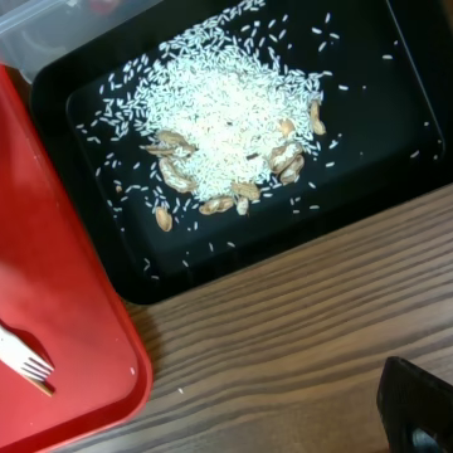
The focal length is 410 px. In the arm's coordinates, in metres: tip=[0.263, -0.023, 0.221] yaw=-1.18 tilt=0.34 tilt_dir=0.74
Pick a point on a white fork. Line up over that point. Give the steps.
White fork: at (16, 354)
Going straight down, the gripper lands at: (218, 240)
Gap right in the picture ~ -0.172 m
Gap up in the picture ~ -0.104 m
Picture right, in the arm's axes = (cos(yaw), sin(yaw)) = (cos(-1.18), sin(-1.18)) = (0.381, -0.925)
Picture up, in the arm's axes = (-sin(yaw), cos(yaw)) = (0.925, 0.381)
Move = gap right * picture right + gap up * picture up = -0.172 * (0.381, -0.925) + (-0.104) * (0.925, 0.381) = (-0.162, 0.119) m
New position = tip + move = (0.263, -0.023) + (-0.162, 0.119) = (0.101, 0.096) m
Length of the move = sqrt((-0.162)**2 + 0.119**2) = 0.201 m
Lined up to begin with (within 0.02 m)? 0.201 >= 0.02, so no
